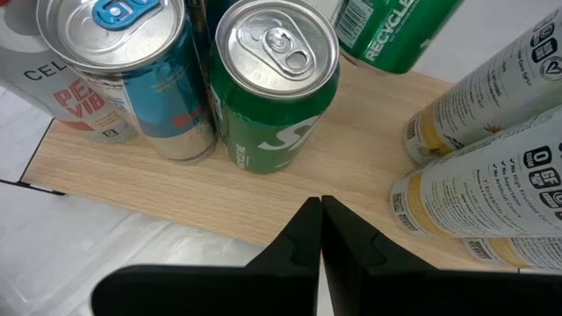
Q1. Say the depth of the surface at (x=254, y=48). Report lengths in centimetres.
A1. 12.1 cm from the camera.

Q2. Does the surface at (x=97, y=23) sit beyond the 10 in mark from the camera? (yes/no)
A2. no

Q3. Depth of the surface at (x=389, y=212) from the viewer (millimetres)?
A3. It's roughly 236 mm from the lens.

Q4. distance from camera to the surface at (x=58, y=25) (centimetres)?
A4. Roughly 10.0 cm.

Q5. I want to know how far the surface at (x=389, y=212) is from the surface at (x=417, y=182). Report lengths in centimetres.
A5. It comes to 4.5 cm.

